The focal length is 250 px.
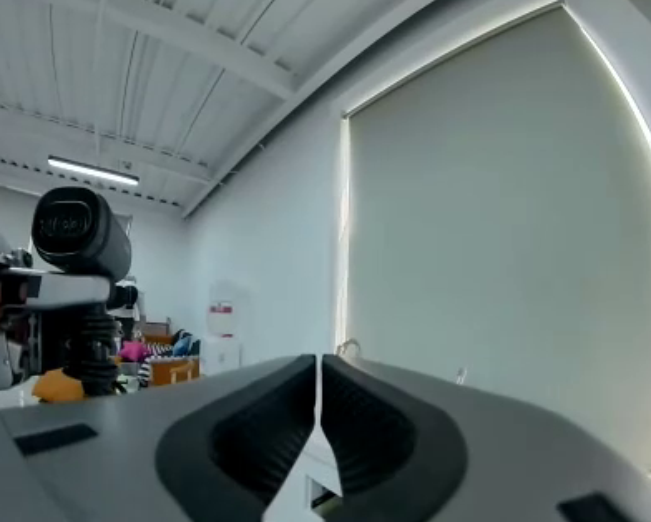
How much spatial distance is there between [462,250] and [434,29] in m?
1.336

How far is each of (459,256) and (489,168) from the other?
0.455m

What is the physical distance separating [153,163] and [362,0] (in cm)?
300.6

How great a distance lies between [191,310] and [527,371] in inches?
155.63

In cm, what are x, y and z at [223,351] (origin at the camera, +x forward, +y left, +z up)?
(209.8, 89.0, -81.8)

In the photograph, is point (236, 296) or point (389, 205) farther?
point (236, 296)

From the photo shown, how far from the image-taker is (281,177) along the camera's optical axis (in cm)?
209.6

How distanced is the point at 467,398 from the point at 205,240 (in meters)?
3.869

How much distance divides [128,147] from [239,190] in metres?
1.616

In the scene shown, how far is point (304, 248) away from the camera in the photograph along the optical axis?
5.656ft

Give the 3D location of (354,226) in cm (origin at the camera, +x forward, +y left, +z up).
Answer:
(162.5, -19.2, 22.1)

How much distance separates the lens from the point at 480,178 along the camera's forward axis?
1072 mm

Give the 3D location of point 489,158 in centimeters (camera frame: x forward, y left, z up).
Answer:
(104.5, -81.1, 47.8)

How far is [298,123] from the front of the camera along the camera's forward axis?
2.024m

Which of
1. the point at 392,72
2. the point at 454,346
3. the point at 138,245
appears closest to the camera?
the point at 454,346

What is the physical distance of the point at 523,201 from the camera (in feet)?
3.037

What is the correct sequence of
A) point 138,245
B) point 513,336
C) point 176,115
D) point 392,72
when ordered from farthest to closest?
1. point 138,245
2. point 176,115
3. point 392,72
4. point 513,336

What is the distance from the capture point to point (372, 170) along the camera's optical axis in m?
1.568

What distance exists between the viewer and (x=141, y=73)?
59.44 inches

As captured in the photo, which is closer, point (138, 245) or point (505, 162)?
point (505, 162)

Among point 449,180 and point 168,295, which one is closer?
point 449,180

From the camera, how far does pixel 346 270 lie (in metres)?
1.578

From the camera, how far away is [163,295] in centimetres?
418.1
